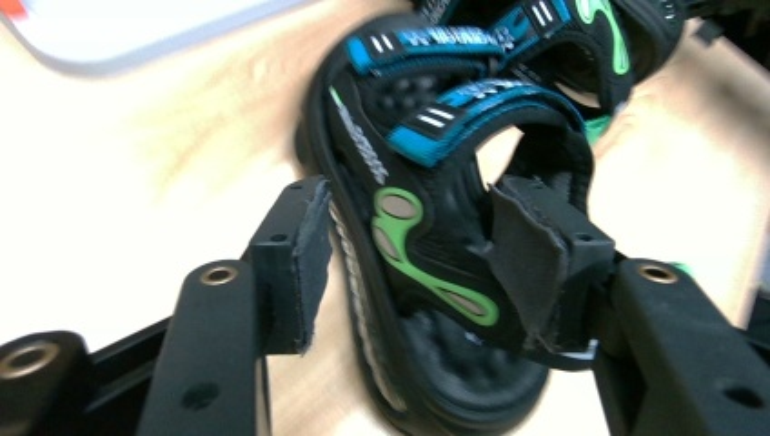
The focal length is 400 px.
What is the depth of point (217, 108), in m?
0.18
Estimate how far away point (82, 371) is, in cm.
6.0
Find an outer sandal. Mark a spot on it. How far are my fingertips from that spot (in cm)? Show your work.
Where the fingertips would meet: at (402, 201), depth ≈ 10.8 cm
Outer sandal: at (456, 336), depth ≈ 14.4 cm
Forward = object depth - fingertip depth = 14.4 - 10.8 = 3.6 cm
Right of the fingertips ≈ 2.1 cm
Down from the fingertips ≈ 4.8 cm
Straight-line distance = √(forward² + right² + down²) = √(3.6² + 2.1² + 4.8²) = 6.4 cm
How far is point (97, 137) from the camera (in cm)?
16.1
